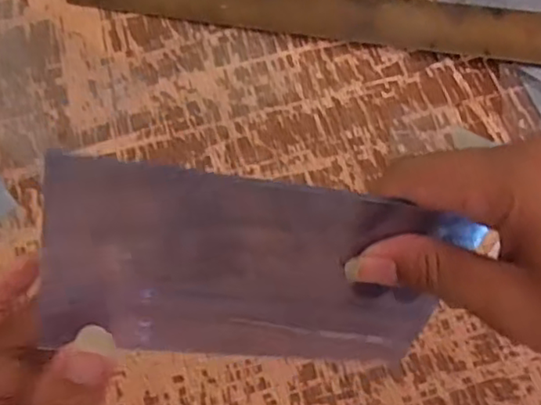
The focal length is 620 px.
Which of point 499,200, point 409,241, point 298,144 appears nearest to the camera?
point 499,200

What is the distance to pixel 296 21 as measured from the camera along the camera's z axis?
1.584 ft

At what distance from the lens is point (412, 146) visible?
0.42 m

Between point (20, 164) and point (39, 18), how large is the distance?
136 mm

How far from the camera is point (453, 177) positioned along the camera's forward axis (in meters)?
0.21

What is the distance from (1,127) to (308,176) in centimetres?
22.1

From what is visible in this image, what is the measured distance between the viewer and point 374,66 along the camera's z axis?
45.5cm

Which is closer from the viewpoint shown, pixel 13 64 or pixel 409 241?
pixel 409 241

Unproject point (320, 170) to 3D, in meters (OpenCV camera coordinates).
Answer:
(0.034, -0.022, 0.416)

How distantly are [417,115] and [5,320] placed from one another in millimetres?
290

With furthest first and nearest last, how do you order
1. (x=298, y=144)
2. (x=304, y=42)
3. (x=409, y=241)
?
(x=304, y=42) > (x=298, y=144) > (x=409, y=241)

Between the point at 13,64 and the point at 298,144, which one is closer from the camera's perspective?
the point at 298,144

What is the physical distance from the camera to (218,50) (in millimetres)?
476

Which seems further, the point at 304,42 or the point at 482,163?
the point at 304,42

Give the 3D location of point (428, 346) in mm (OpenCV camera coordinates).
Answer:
(92, 84, 354)

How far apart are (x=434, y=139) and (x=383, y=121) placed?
1.49 inches

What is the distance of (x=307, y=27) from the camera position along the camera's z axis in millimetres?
478

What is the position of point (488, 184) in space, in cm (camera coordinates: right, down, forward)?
(7.5, -0.6, 20.7)

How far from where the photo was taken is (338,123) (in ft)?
1.42

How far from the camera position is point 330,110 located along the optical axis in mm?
439

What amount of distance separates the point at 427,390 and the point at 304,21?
0.29m

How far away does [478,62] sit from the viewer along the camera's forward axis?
0.45 metres

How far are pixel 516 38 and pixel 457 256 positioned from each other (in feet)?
0.89
